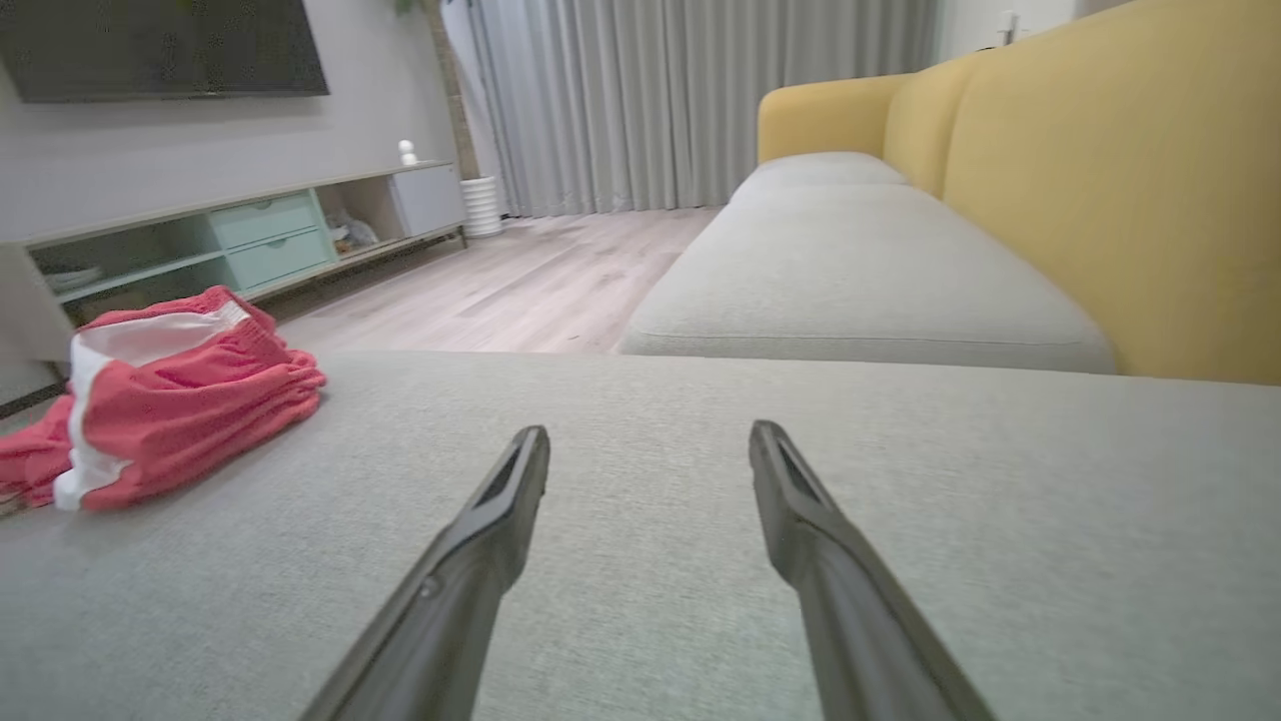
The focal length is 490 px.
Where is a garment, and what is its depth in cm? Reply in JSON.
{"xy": [170, 392], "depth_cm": 30.9}
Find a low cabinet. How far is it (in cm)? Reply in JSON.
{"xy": [250, 241], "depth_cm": 185.7}
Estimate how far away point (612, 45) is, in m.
3.275
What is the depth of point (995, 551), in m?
0.207
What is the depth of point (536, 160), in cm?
377.2
